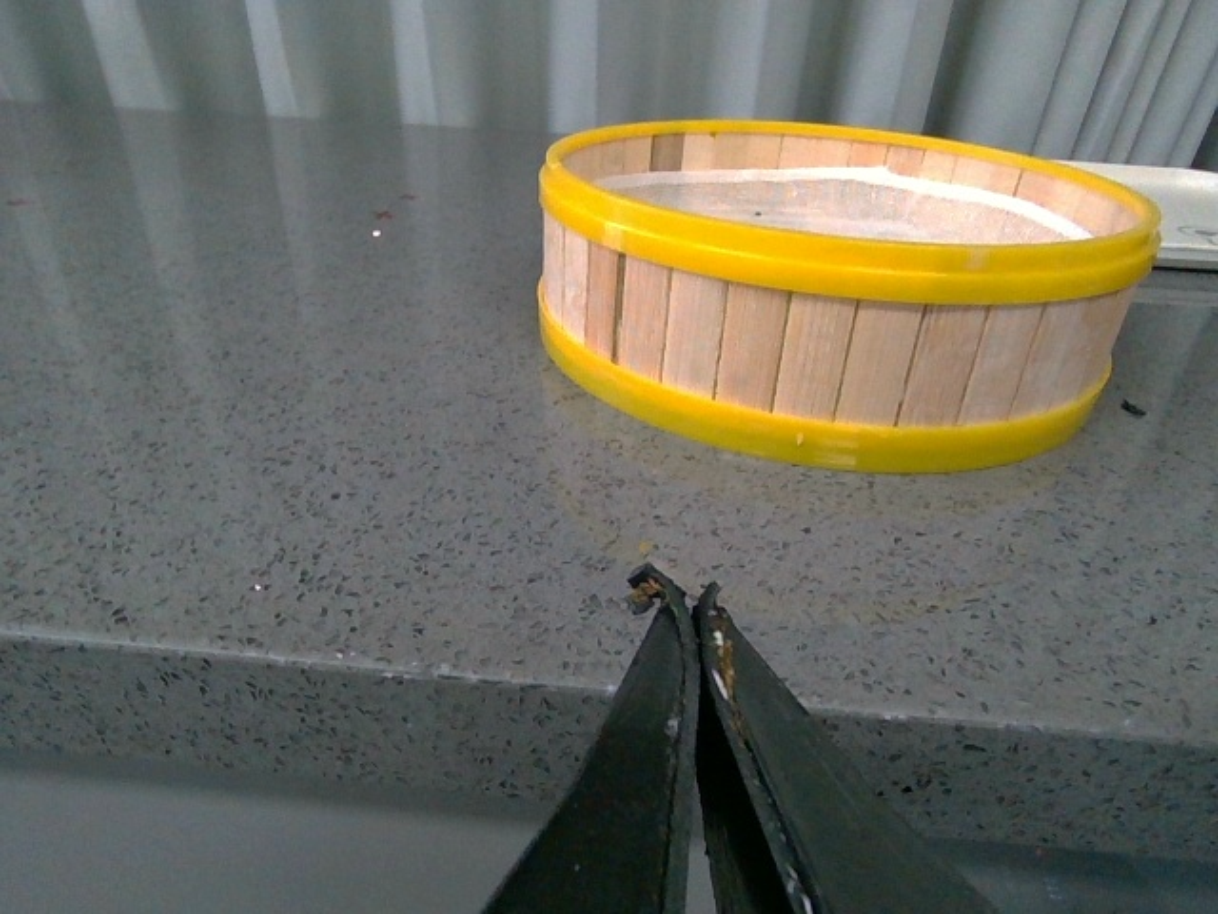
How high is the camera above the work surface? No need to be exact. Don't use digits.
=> Five inches.
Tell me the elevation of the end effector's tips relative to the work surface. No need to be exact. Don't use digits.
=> Two inches.
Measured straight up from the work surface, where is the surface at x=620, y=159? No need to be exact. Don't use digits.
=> Two inches.
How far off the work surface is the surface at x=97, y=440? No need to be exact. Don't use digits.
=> Zero inches.
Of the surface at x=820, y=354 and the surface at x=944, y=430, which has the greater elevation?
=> The surface at x=820, y=354.
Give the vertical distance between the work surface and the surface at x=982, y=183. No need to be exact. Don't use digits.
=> Two inches.
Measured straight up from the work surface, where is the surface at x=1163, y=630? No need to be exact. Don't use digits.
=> Zero inches.
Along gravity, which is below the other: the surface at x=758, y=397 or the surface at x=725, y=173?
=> The surface at x=758, y=397.
